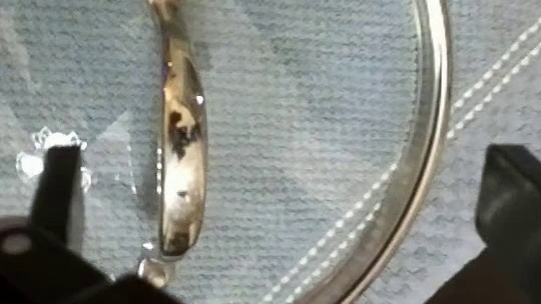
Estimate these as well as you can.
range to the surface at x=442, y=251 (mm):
355
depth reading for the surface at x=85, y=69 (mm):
272
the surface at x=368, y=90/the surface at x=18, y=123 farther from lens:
surface at x=368, y=90
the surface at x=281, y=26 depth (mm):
293
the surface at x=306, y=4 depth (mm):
293
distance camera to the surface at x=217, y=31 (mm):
285
